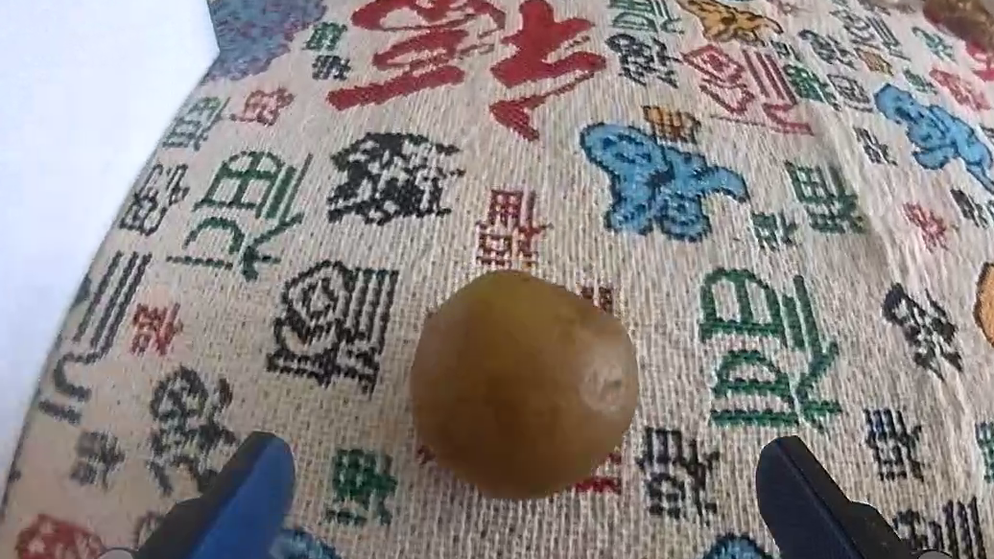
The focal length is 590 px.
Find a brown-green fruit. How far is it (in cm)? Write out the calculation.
Location: (521, 368)
Edges: (420, 338), (621, 439)
Apparent span = sqrt((621 - 420)^2 + (439 - 338)^2) = 225 px
Actual span ≈ 4.5 cm
Distance = focal length * actual span / apparent span = 590 * 4.5 / 225 = 11.8 cm
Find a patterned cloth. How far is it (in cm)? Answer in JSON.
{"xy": [852, 230], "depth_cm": 19.2}
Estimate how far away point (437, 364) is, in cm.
11.2
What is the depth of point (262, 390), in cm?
14.4
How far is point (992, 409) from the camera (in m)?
0.146
